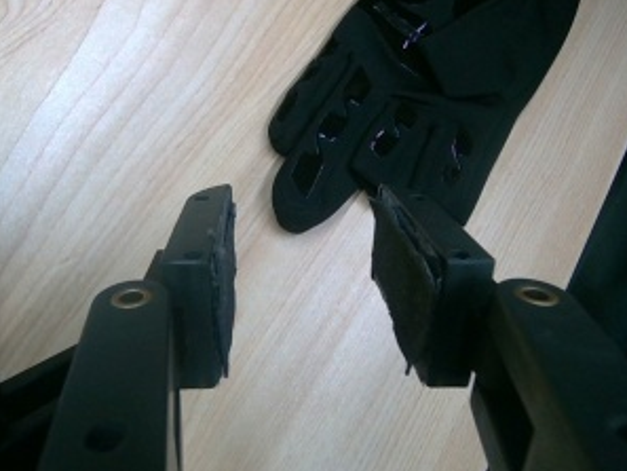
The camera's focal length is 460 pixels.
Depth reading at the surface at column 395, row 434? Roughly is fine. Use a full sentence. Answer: The distance from the camera to the surface at column 395, row 434 comes out to 8 inches.
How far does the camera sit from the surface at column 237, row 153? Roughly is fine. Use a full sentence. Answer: Relative to the camera, the surface at column 237, row 153 sits at a depth of 8 inches.
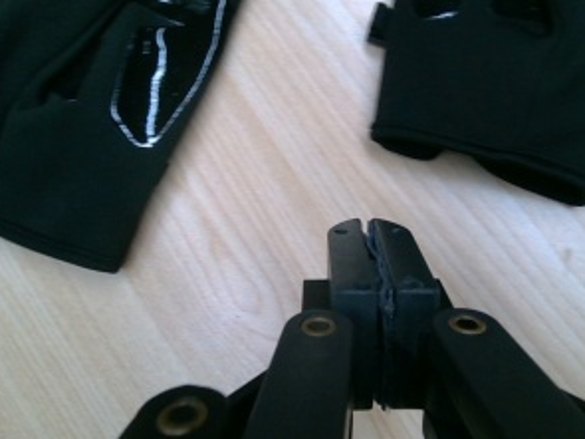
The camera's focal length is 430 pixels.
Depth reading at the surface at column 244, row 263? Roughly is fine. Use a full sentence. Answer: The distance from the camera to the surface at column 244, row 263 comes out to 6 inches.
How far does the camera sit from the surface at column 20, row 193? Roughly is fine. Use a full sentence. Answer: Relative to the camera, the surface at column 20, row 193 sits at a depth of 7 inches.
